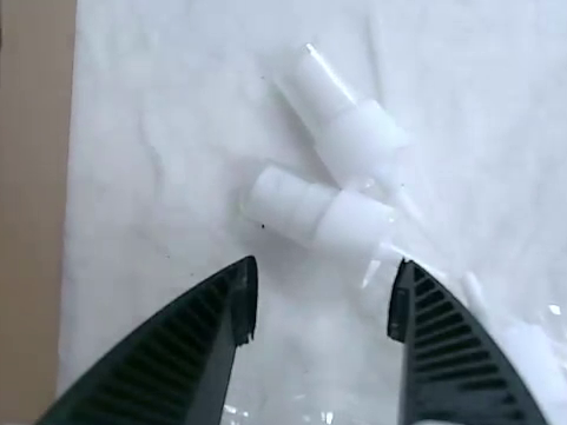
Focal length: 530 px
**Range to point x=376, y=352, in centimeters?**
Approximately 16.5 cm.

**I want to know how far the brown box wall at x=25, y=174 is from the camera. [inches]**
5.1 in, roughly.

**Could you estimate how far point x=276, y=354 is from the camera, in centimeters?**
16.4 cm.

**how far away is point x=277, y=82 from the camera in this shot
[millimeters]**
About 178 mm from the camera.

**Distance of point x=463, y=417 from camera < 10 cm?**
yes

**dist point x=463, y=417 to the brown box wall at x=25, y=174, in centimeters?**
Looks like 11.0 cm.

